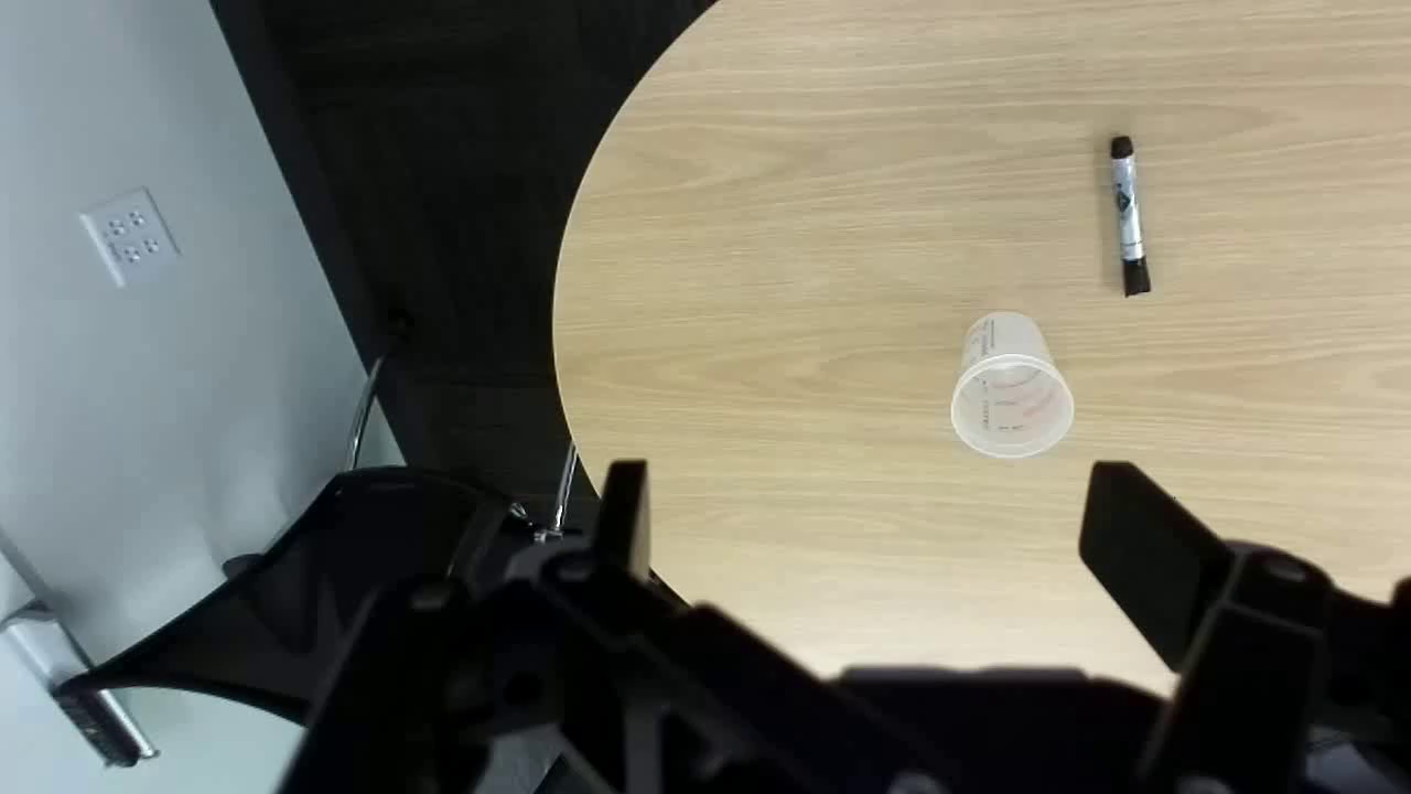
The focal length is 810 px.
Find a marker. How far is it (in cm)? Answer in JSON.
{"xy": [1126, 210], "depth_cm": 64.0}
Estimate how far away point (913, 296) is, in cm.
73.1
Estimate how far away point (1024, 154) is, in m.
0.64
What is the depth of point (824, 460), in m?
0.86
